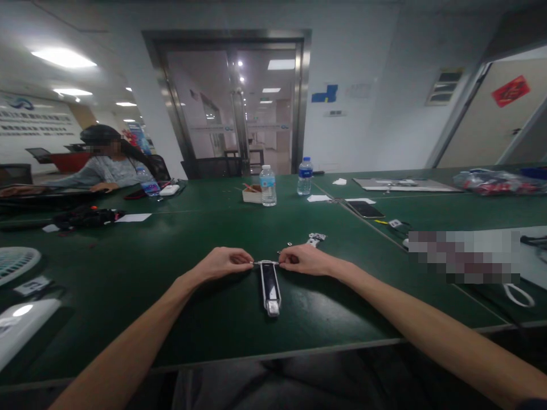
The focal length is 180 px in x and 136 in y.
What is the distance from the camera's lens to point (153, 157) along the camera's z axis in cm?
166.5

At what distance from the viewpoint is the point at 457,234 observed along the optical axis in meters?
0.430

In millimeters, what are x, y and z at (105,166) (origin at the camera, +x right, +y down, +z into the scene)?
(-1309, -395, 1358)

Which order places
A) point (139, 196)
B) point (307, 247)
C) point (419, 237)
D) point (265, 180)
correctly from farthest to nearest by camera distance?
point (139, 196), point (265, 180), point (419, 237), point (307, 247)

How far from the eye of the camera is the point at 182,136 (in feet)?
8.652

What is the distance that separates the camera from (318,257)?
35.2 cm

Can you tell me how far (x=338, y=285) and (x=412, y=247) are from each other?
0.278 m

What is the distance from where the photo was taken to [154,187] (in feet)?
3.056

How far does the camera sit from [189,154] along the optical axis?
2663mm

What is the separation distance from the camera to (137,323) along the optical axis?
9.39 inches

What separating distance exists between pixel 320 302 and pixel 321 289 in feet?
0.094

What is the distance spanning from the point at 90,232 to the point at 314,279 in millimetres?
775

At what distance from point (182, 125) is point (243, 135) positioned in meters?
0.896

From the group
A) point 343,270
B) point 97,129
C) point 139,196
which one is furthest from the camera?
point 97,129

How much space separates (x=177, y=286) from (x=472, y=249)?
0.606 meters

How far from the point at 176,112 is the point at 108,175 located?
69.36 inches

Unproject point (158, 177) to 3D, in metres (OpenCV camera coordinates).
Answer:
(-1.071, -0.335, 1.641)

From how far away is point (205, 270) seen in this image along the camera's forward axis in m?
0.321

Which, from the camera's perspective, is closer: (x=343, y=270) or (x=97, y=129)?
(x=343, y=270)

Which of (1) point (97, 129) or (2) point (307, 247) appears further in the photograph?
(1) point (97, 129)

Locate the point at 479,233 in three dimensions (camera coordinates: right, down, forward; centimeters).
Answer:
(44.4, 8.3, 40.9)

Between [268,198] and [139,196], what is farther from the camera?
[139,196]

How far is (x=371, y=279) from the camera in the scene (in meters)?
0.307
